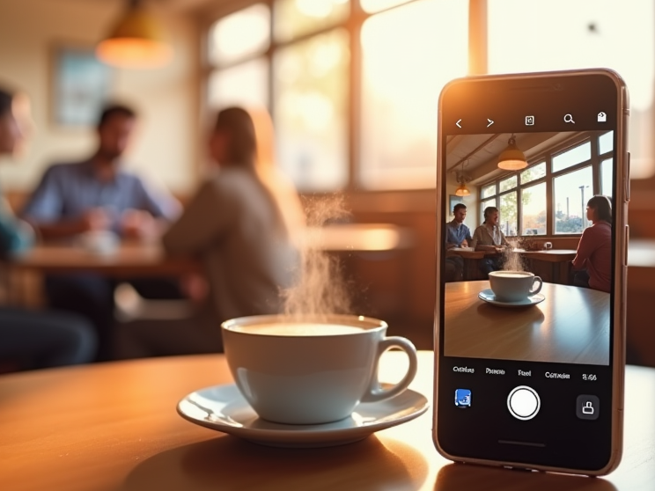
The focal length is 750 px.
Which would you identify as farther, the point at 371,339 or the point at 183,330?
the point at 183,330

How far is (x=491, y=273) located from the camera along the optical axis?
534mm

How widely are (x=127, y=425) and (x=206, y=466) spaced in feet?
0.45

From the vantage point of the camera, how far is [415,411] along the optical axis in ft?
2.00

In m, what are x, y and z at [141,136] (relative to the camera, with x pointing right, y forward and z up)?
(-1.85, 7.48, 1.08)

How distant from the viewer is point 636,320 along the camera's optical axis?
11.2 ft

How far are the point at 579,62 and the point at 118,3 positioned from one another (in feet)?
16.9

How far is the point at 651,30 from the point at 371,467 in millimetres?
3722

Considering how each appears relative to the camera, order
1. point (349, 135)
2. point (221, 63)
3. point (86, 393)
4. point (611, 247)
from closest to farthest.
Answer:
point (611, 247), point (86, 393), point (349, 135), point (221, 63)

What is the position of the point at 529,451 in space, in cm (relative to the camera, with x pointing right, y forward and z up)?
(14, 53, -15)

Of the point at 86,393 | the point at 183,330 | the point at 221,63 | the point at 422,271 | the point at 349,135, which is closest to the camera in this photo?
the point at 86,393

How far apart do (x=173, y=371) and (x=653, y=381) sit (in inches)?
21.0

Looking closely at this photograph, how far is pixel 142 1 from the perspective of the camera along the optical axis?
4.66 meters

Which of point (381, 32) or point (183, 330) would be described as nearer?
point (183, 330)

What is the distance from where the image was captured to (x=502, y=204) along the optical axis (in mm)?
521

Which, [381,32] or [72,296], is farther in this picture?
[381,32]

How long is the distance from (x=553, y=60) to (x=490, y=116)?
348 cm

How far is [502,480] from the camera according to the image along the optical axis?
511 mm

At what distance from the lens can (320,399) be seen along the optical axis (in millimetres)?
579

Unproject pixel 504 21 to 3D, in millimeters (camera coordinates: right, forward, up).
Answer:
(1101, 4593, 1398)

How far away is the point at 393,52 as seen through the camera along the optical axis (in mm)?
5450

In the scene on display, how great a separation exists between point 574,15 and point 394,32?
167 centimetres

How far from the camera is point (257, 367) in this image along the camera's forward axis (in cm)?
58
